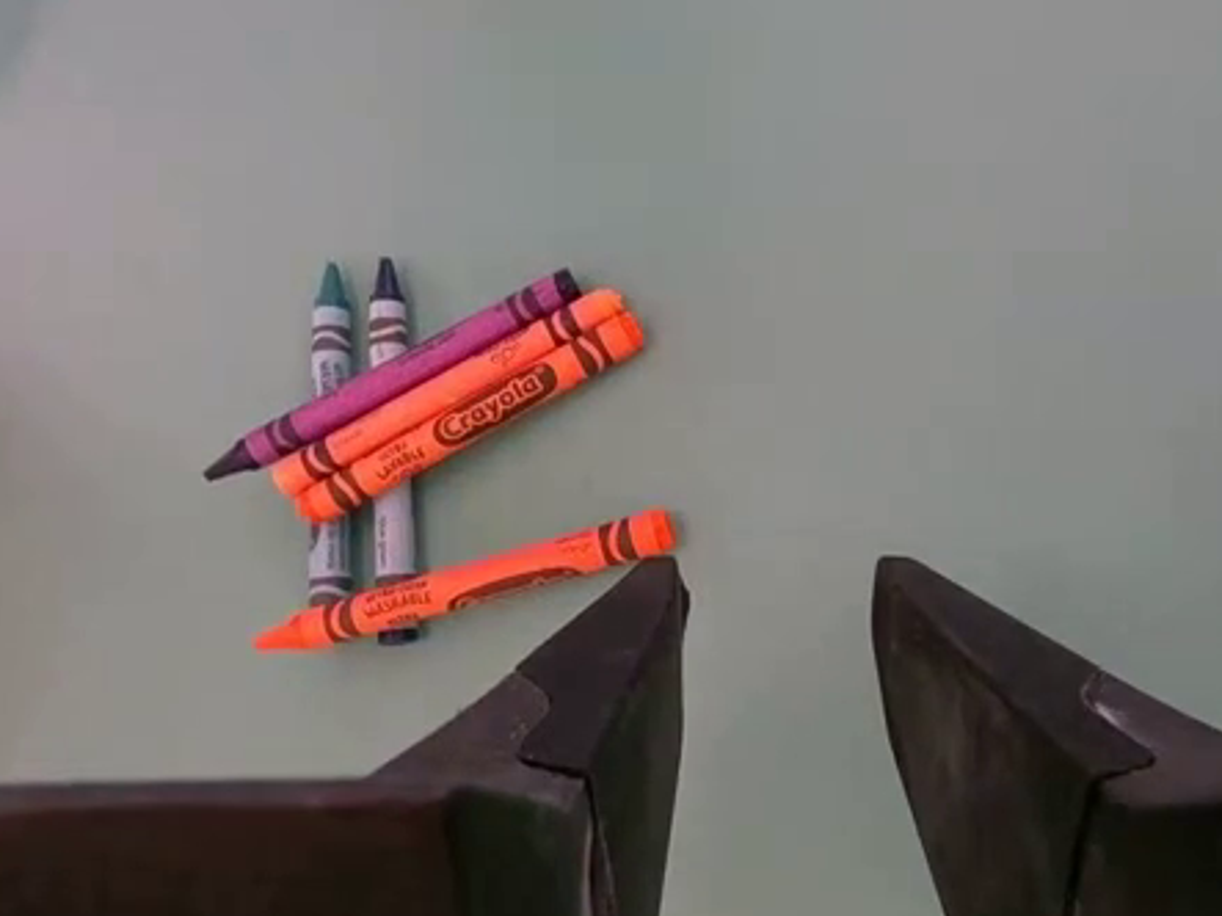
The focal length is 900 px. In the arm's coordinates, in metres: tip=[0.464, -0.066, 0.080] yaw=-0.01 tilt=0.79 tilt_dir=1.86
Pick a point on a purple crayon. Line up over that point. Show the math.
Purple crayon: at (329, 412)
Where the gripper would land: (850, 674)
Error right in the picture ≈ -0.106 m
Error up in the picture ≈ 0.058 m
Picture right, in the arm's axes = (cos(yaw), sin(yaw)) = (cos(-0.01), sin(-0.01)) = (1.000, -0.010)
Picture up, in the arm's axes = (-sin(yaw), cos(yaw)) = (0.010, 1.000)
Move = error right × picture right + error up × picture up = -0.106 × (1.000, -0.010) + 0.058 × (0.010, 1.000) = (-0.105, 0.059) m
Goal = tip + move = (0.464, -0.066) + (-0.105, 0.059) = (0.359, -0.007) m
Length of the move = √((-0.105)² + 0.059²) = 0.120 m
Lined up already (within 0.02 m)? 0.120 ≥ 0.02, so no
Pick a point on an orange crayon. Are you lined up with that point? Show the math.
Orange crayon: at (627, 539)
Where the gripper would land: (850, 674)
Error right in the picture ≈ -0.040 m
Error up in the picture ≈ 0.027 m
Picture right, in the arm's axes = (cos(yaw), sin(yaw)) = (cos(-0.01), sin(-0.01)) = (1.000, -0.010)
Picture up, in the arm's axes = (-sin(yaw), cos(yaw)) = (0.010, 1.000)
Move = error right × picture right + error up × picture up = -0.040 × (1.000, -0.010) + 0.027 × (0.010, 1.000) = (-0.040, 0.027) m
Goal = tip + move = (0.464, -0.066) + (-0.040, 0.027) = (0.424, -0.039) m
Length of the move = √((-0.040)² + 0.027²) = 0.048 m
Lined up (within 0.02 m)? 0.048 ≥ 0.02, so no
